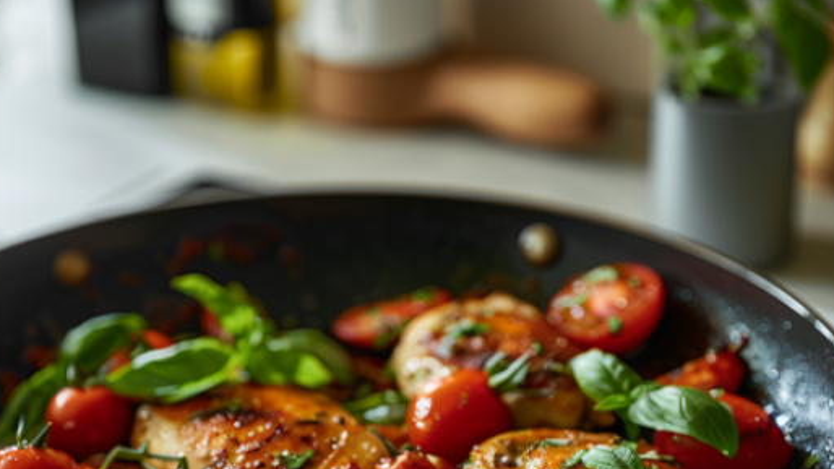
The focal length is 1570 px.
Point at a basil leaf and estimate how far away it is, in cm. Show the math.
Position in the image: (176, 370)
Endpoints: (107, 385), (236, 357)
Span in the image = √((236 − 107)² + (385 − 357)²) = 132 px
True span ≈ 5.6 cm
Depth = focal length × true span ÷ span in the image = 1570 × 5.6 ÷ 132 = 66.6 cm
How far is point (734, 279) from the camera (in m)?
0.679
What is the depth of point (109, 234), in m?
0.746
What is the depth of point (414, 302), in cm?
75.8
